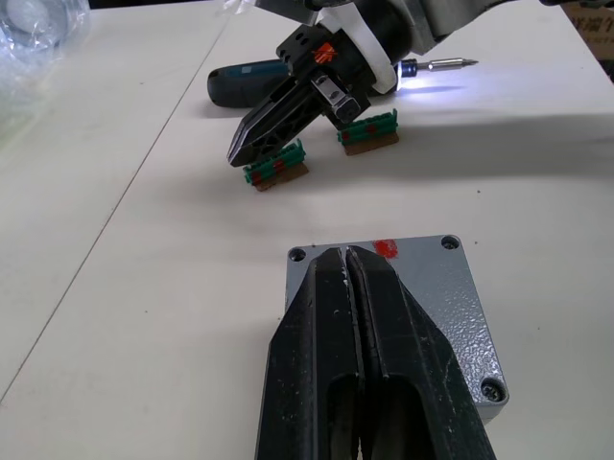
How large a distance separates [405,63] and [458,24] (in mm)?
117

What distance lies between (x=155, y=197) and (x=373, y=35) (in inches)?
7.68

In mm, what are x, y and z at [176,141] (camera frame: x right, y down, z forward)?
(-119, -79, 338)

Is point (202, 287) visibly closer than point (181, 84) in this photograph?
Yes

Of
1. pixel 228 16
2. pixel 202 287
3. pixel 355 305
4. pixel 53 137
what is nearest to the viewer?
pixel 355 305

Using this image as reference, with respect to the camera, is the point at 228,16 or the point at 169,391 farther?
the point at 228,16

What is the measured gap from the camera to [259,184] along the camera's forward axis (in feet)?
0.93

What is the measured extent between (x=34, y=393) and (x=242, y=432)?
124mm

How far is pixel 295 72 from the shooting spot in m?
0.24

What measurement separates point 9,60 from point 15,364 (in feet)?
1.25

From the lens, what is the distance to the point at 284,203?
0.27 meters

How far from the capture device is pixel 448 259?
0.16 m

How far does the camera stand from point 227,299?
0.23 meters

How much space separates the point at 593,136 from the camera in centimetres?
27.3

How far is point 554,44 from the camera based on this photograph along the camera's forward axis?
0.36 m

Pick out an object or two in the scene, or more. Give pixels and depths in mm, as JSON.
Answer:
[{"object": "dark blue electric screwdriver", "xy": [251, 84], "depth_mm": 333}, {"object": "lid", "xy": [437, 298], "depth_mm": 148}]

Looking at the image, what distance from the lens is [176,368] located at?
0.668 ft

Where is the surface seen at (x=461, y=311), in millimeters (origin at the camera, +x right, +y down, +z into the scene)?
(59, 32, 144)
